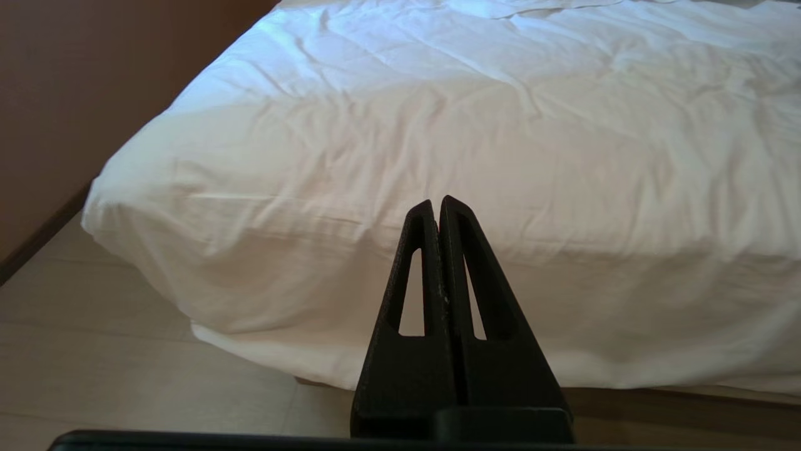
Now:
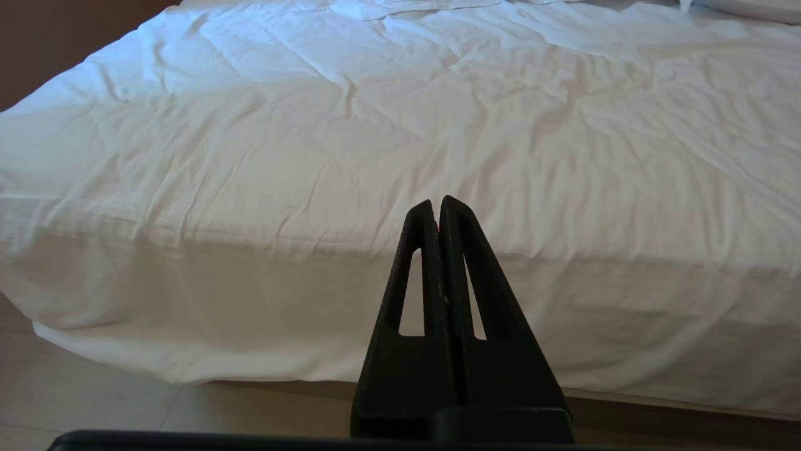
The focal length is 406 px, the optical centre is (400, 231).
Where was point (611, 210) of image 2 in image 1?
out of view
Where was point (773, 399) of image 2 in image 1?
out of view
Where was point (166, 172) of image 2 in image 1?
[382, 171]
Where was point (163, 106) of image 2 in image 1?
[344, 103]
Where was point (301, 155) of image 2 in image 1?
[520, 154]
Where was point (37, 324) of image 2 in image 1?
[198, 327]
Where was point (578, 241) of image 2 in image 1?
out of view
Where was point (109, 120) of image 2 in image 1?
[295, 117]
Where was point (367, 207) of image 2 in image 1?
[614, 208]
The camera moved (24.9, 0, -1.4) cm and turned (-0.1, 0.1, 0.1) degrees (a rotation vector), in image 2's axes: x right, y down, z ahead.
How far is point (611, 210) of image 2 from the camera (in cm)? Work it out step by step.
Match in image 1: out of view, so can't triangulate
Depth ≈ 39.8 cm
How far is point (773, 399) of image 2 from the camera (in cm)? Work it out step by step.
Match in image 1: out of view, so can't triangulate
Depth ≈ 46.9 cm
